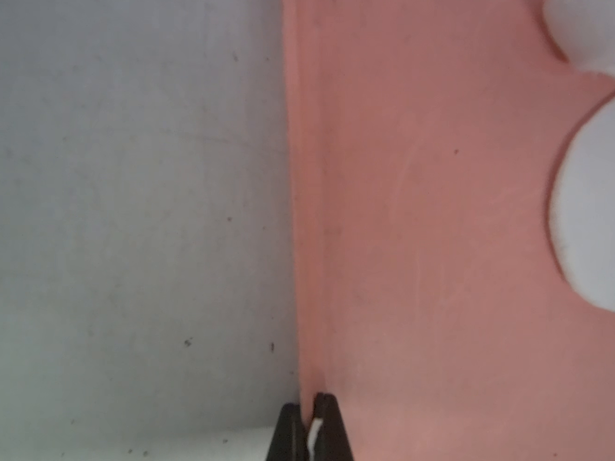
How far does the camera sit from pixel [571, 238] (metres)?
0.10 m

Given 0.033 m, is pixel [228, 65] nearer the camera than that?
No

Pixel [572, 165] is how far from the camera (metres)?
0.10 m

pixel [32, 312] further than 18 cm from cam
No

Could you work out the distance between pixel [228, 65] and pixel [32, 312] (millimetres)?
77 mm

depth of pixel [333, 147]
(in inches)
3 in

